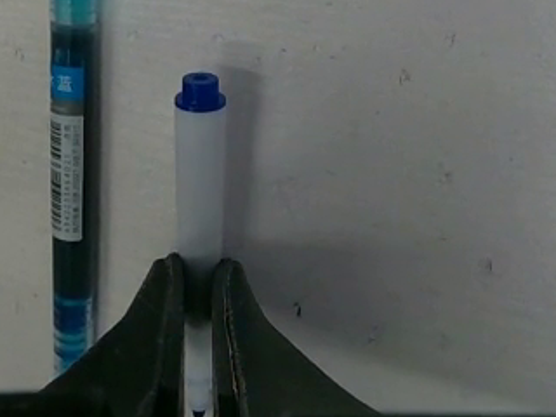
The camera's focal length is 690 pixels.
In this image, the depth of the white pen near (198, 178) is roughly 5.4 inches.
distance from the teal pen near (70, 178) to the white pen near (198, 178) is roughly 1.2 inches
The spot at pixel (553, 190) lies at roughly 5.1 inches from the camera.
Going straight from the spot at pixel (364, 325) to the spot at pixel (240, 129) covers 2.0 inches.
